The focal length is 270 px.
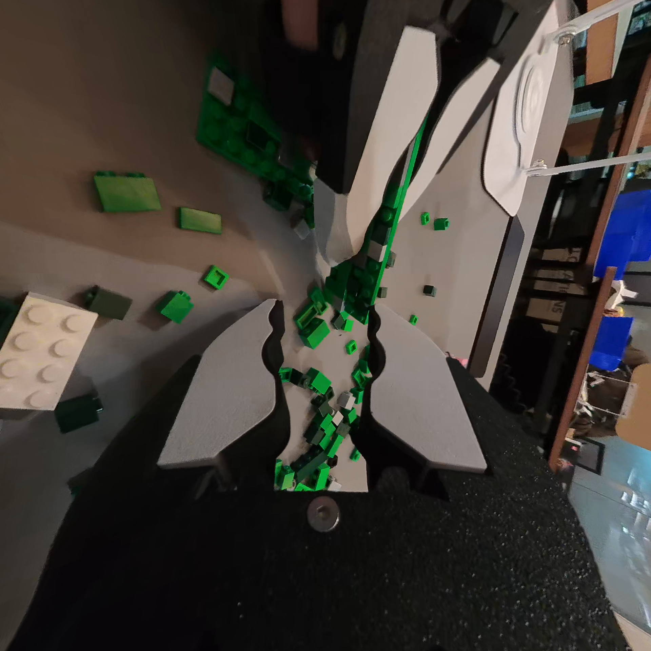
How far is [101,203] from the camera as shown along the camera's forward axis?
0.276 feet

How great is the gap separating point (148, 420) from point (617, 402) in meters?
1.791

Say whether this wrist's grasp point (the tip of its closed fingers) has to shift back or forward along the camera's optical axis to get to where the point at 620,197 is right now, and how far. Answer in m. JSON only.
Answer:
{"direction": "forward", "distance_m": 1.252}

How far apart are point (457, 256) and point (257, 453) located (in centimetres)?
29.5

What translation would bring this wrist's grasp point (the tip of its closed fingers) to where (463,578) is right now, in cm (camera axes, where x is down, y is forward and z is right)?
(4.9, -10.1, 2.1)

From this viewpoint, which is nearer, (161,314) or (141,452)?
(141,452)

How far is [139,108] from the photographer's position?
9.0cm

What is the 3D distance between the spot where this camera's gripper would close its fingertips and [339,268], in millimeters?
23

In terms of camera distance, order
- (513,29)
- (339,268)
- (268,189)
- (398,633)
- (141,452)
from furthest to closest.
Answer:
(339,268) → (268,189) → (513,29) → (141,452) → (398,633)

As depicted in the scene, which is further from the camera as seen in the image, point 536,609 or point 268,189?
point 268,189

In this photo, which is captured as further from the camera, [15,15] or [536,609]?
[15,15]

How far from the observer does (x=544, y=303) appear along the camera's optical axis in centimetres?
316.9

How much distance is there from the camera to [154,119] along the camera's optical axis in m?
0.094

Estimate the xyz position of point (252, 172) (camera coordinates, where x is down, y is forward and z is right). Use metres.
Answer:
(-0.068, 0.121, -0.032)

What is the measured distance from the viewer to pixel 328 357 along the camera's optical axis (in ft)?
0.603

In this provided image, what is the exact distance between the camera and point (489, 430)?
0.069m

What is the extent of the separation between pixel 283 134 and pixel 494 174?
29.0cm

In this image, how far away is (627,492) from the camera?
2.581m

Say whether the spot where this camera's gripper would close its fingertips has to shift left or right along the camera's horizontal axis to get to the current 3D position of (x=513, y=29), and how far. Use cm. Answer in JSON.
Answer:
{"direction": "right", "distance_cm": 5.9}

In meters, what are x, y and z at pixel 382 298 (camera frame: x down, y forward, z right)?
(-0.021, 0.215, 0.045)

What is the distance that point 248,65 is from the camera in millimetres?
110

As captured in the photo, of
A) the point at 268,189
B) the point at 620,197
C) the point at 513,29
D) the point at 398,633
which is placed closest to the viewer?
the point at 398,633

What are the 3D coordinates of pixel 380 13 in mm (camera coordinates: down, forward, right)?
(-62, 54, 11)

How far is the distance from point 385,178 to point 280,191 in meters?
0.050

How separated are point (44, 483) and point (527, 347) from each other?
6.164ft

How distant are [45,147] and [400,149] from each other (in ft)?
0.349

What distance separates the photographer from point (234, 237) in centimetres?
12.2
